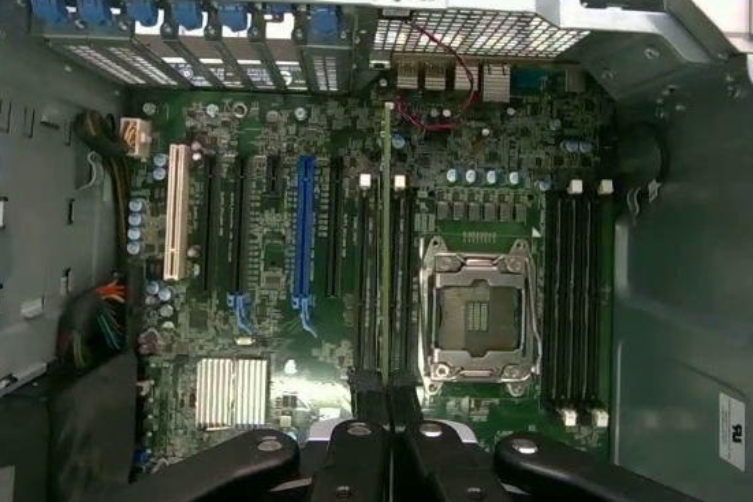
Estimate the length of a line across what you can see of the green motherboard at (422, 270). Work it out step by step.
True size ≈ 30.6 cm
Edges: (148, 280), (611, 264)
Size in the image = √((611 − 148)² + (280 − 264)²) = 463 px
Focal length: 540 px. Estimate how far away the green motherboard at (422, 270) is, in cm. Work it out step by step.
Distance = focal length × true size / size in the image = 540 × 30.6 / 463 = 35.7 cm
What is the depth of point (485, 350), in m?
0.35
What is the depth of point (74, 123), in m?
0.29
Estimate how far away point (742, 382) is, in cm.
24.1
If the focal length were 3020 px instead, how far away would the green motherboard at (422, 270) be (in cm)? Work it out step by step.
Distance = focal length × true size / size in the image = 3020 × 30.6 / 463 = 199.6 cm
